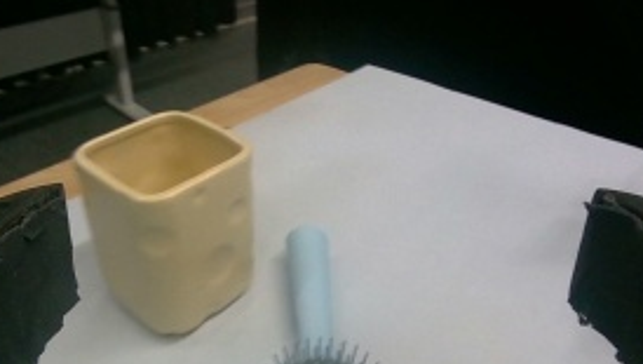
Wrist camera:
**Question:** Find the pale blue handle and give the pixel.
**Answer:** column 310, row 275

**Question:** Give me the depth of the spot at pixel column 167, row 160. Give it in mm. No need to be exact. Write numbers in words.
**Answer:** three hundred forty-one millimetres

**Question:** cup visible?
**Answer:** yes

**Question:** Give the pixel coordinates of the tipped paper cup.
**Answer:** not in the image

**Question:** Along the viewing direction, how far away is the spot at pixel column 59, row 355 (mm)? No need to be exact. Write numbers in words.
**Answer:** two hundred ninety-six millimetres

